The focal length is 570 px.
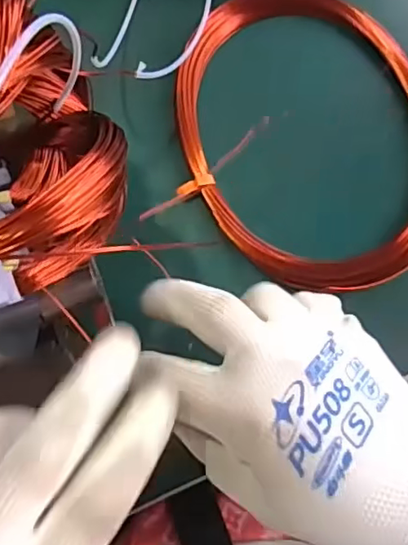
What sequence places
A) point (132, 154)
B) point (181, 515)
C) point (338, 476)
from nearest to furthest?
1. point (338, 476)
2. point (132, 154)
3. point (181, 515)

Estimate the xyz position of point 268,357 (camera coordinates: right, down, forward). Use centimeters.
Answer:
(2.6, 3.3, 22.7)

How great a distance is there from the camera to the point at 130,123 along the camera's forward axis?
35.8 centimetres

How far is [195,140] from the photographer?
0.347 m

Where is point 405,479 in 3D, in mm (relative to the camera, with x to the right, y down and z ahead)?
(73, 74, 211)

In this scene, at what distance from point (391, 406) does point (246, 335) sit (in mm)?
64

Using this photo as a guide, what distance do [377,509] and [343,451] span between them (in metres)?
0.023

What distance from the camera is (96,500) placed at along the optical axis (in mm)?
197

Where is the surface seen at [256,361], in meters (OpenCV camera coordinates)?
(0.021, 0.034, 0.226)

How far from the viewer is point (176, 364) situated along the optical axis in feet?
0.793

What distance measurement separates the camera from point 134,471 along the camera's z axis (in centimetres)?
20.1

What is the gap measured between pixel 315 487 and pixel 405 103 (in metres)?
0.251

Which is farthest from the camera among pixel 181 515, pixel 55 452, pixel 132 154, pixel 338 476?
pixel 181 515

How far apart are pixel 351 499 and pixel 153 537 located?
0.729 feet

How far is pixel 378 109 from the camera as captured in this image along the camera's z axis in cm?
35.9

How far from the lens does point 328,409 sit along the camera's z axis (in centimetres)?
22.0

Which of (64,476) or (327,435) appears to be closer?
(64,476)

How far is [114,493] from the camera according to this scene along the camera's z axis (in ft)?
0.652

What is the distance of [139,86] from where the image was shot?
1.204 feet

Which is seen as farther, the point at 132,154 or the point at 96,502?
the point at 132,154

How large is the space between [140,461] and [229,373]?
4.9cm

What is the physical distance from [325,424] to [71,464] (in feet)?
0.300

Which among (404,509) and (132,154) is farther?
(132,154)
